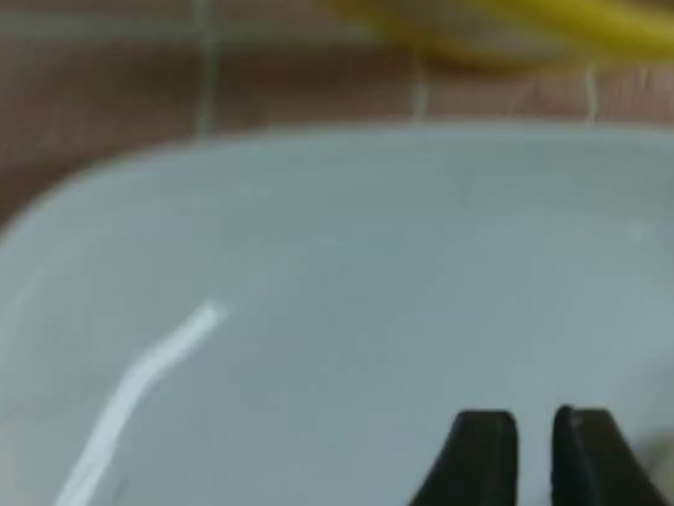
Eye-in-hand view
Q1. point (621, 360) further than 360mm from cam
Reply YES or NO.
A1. NO

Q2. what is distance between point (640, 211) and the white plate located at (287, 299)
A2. 9.5cm

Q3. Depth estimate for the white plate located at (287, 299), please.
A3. 23.3cm

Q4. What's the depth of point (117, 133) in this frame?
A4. 22.4cm

